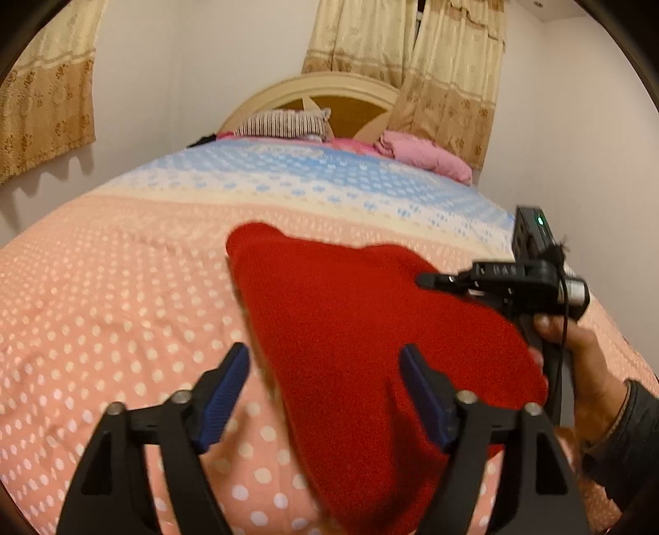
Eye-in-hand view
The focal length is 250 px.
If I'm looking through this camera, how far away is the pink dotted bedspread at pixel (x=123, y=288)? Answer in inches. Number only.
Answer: 8.1
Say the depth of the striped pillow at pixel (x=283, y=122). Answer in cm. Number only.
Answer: 135.8
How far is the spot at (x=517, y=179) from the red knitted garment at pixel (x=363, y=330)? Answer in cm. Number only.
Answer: 241.8
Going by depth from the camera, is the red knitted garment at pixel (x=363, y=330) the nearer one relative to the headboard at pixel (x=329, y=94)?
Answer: yes
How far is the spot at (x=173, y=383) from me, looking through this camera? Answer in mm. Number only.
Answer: 145
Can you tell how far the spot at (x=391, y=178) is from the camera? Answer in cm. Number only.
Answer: 79.8
